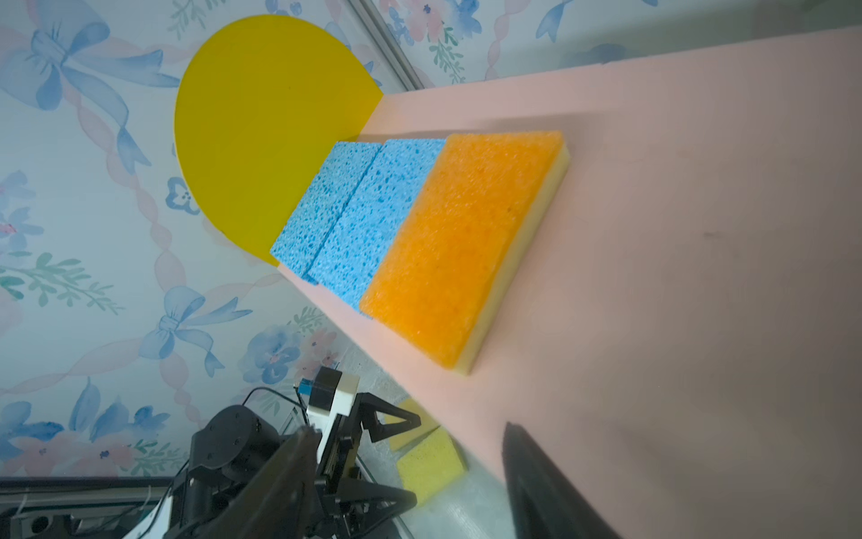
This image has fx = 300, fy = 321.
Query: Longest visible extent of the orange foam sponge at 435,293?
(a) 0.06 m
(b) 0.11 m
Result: (b) 0.11 m
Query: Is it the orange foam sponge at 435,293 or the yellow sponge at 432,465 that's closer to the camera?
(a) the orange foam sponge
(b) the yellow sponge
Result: (a) the orange foam sponge
